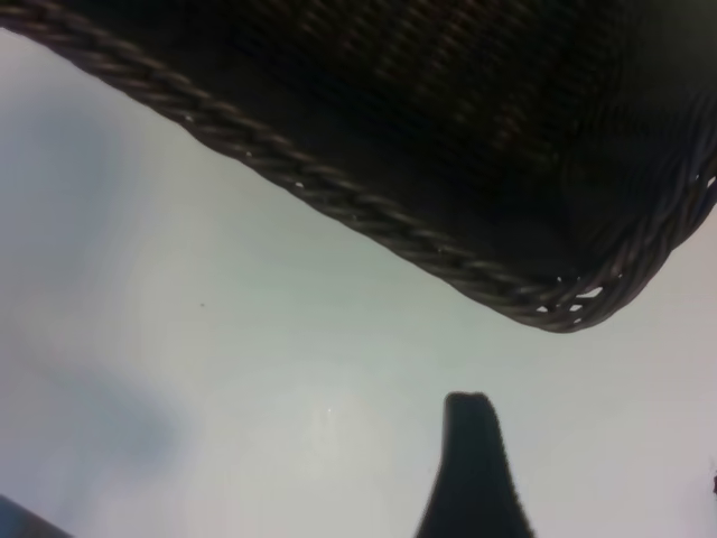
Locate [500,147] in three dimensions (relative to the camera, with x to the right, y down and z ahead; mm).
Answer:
(70, -56, 294)

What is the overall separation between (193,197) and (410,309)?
0.448 ft

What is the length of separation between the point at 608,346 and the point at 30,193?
0.330 m

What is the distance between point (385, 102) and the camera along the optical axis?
296mm

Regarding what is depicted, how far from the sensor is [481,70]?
0.295 meters

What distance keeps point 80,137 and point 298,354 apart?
0.175 meters

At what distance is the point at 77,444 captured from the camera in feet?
1.114

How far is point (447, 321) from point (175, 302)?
0.154 meters

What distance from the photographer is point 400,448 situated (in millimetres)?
319

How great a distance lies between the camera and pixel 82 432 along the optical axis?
13.35 inches

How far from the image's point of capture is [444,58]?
0.296 m

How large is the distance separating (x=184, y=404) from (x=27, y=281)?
11.6 cm

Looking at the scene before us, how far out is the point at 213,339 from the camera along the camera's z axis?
328 millimetres

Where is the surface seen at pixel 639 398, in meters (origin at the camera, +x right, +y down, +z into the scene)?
(0.141, 0.072, 0.295)

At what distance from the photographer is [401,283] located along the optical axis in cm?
30.8

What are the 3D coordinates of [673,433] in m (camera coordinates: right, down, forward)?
(0.158, 0.090, 0.294)

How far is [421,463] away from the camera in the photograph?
31.7 cm

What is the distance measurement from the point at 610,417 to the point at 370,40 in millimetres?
230
